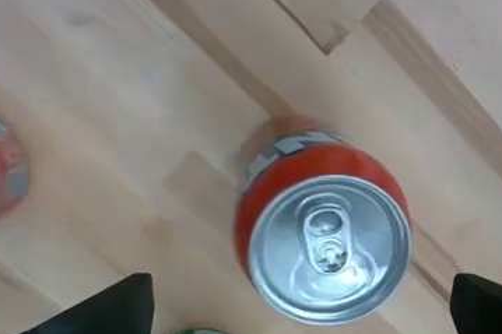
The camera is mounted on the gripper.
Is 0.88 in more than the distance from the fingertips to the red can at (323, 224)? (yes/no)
No
